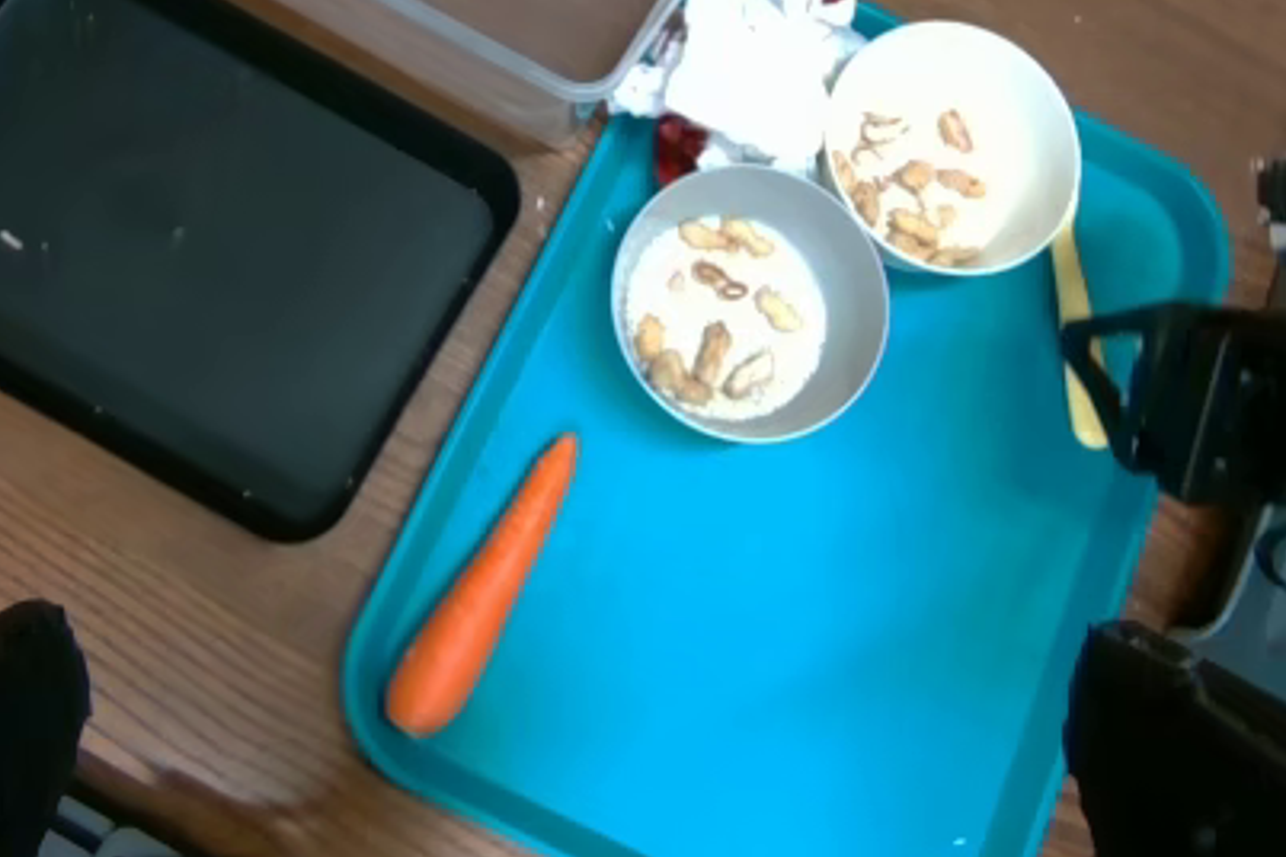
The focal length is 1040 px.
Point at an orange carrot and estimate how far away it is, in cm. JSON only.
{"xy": [443, 660], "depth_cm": 41.7}
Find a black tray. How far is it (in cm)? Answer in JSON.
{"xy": [174, 228], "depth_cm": 46.4}
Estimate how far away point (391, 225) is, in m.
0.475
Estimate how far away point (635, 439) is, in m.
0.469
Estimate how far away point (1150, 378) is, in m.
0.377
